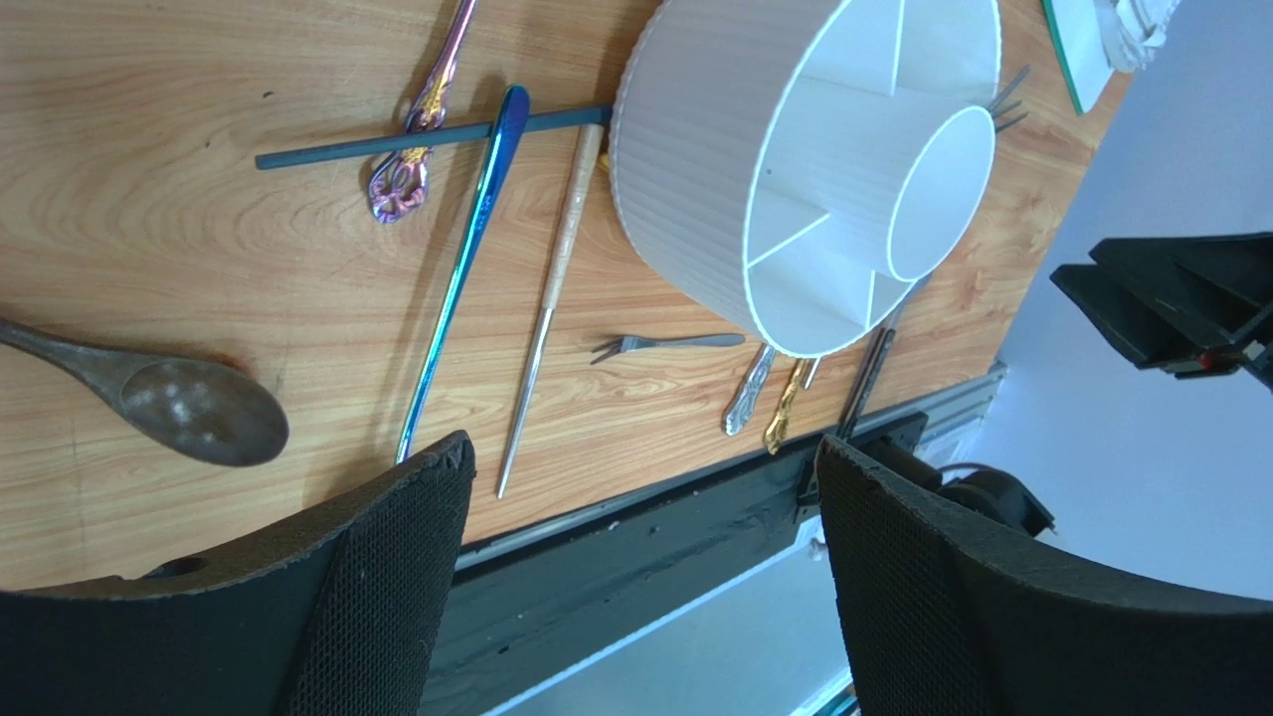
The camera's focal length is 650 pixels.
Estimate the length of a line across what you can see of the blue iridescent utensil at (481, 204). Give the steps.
Physical size ≈ 13.5 cm
Opposite edges: (406, 417), (523, 87)
Size in the image = √((523 − 406)² + (417 − 87)²) = 350 px
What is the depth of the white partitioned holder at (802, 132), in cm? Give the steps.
Physical size ≈ 14.3 cm
Opposite edges: (611, 178), (988, 178)
Size in the image = 988 − 611 = 377 px
Depth = focal length × physical size / size in the image = 650 × 14.3 / 377 = 24.7 cm
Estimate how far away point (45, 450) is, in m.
0.193
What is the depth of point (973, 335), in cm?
66.4
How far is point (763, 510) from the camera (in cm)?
52.7
